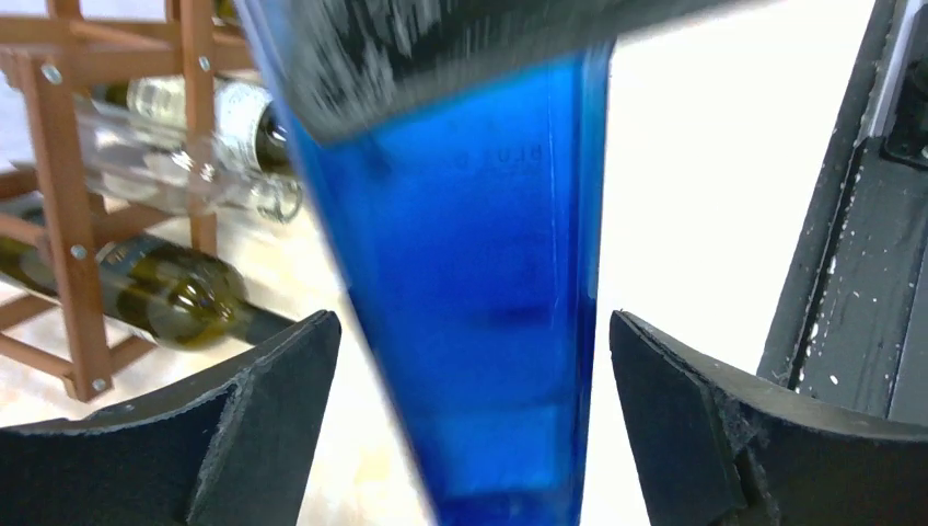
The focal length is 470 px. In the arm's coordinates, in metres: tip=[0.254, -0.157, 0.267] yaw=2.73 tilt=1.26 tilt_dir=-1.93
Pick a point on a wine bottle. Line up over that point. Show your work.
Wine bottle: at (172, 289)
Going straight down, the gripper lands at: (518, 406)
Gap right in the picture ≈ -0.234 m
Gap up in the picture ≈ 0.069 m
Picture right, in the arm's axes = (cos(yaw), sin(yaw)) = (cos(2.73), sin(2.73)) = (-0.916, 0.400)
Picture up, in the arm's axes = (-sin(yaw), cos(yaw)) = (-0.400, -0.916)
Move = gap right · picture right + gap up · picture up = -0.234 · (-0.916, 0.400) + 0.069 · (-0.400, -0.916) = (0.187, -0.157) m
Goal = tip + move = (0.254, -0.157) + (0.187, -0.157) = (0.441, -0.314) m
Distance to move = √(0.187² + (-0.157)²) = 0.244 m
Already lined up (within 0.02 m)? 0.244 ≥ 0.02, so no
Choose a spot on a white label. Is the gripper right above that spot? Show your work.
White label: at (243, 99)
Going straight down, the gripper lands at: (518, 406)
Gap right in the picture ≈ -0.203 m
Gap up in the picture ≈ 0.221 m
Picture right, in the arm's axes = (cos(yaw), sin(yaw)) = (cos(2.73), sin(2.73)) = (-0.916, 0.400)
Picture up, in the arm's axes = (-sin(yaw), cos(yaw)) = (-0.400, -0.916)
Move = gap right · picture right + gap up · picture up = -0.203 · (-0.916, 0.400) + 0.221 · (-0.400, -0.916) = (0.098, -0.284) m
Goal = tip + move = (0.254, -0.157) + (0.098, -0.284) = (0.352, -0.441) m
Distance to move = √(0.098² + (-0.284)²) = 0.300 m
Lined up (within 0.02 m)? 0.300 ≥ 0.02, so no
